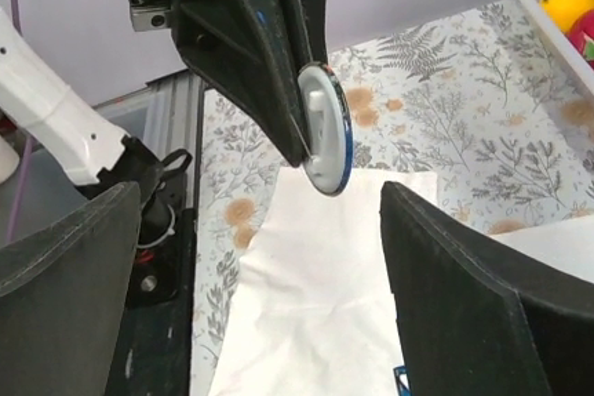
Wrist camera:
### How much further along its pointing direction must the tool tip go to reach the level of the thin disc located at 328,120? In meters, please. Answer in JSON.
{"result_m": 0.027}

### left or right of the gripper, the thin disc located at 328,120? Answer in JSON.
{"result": "right"}

